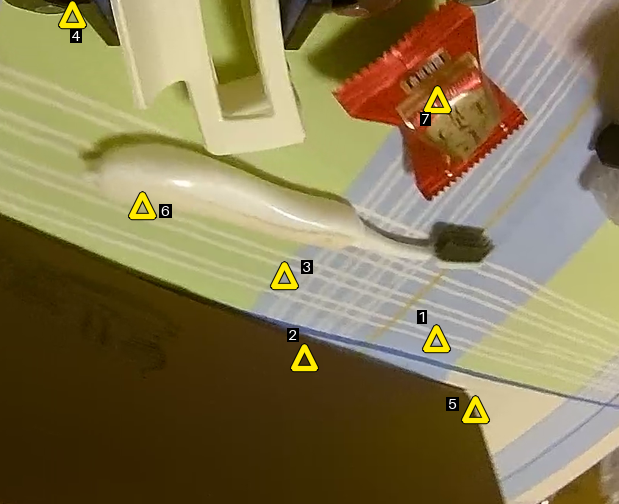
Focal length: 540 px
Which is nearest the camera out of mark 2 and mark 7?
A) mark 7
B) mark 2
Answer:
A) mark 7
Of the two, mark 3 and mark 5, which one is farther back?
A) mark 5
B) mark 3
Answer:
A) mark 5
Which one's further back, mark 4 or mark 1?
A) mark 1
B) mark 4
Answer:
A) mark 1
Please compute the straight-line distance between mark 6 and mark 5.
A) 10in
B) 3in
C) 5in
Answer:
A) 10in
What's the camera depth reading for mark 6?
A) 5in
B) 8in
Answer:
B) 8in
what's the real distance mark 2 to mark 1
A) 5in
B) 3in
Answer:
B) 3in
